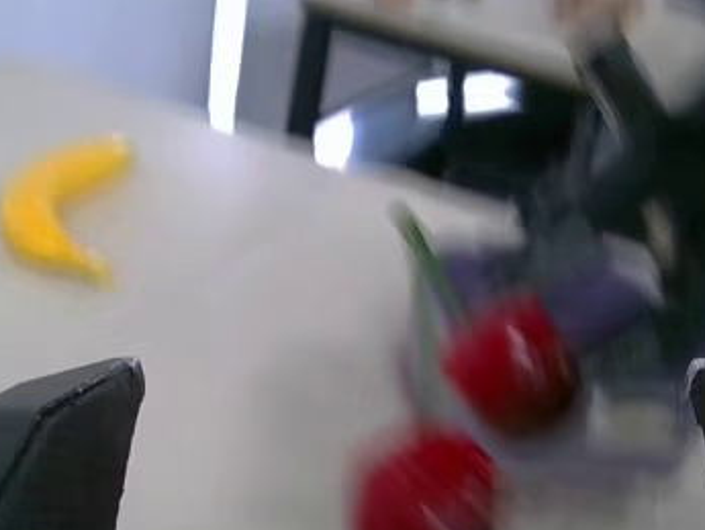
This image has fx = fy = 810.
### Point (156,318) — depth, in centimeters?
46.7 cm.

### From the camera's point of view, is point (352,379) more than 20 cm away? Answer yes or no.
Yes.

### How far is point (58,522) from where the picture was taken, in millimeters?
72 mm.

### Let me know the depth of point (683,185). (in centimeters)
17.6 cm.

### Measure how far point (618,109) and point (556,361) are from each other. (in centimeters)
7.1 cm.

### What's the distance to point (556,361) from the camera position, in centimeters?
14.7 cm.

